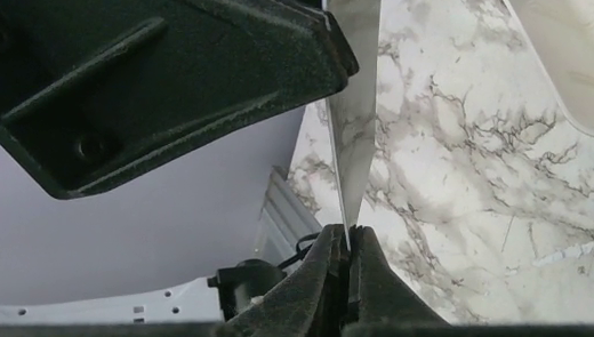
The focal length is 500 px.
Query: Guess how far point (466, 66) is from the lens. (Unit: m) Digits only.
Result: 0.402
Query: Guess how far point (57, 57) is from the lens. (Unit: m) Digits only.
Result: 0.118
Query: Guess how far point (219, 169) is from the lens. (Unit: m) Digits only.
Result: 0.742
Query: Guess how far point (74, 16) is from the lens. (Unit: m) Digits only.
Result: 0.106
Query: Guess how far point (559, 96) is from the lens. (Unit: m) Digits only.
Result: 0.225
Query: Guess how far point (329, 285) is from the lens. (Unit: m) Digits only.
Result: 0.096
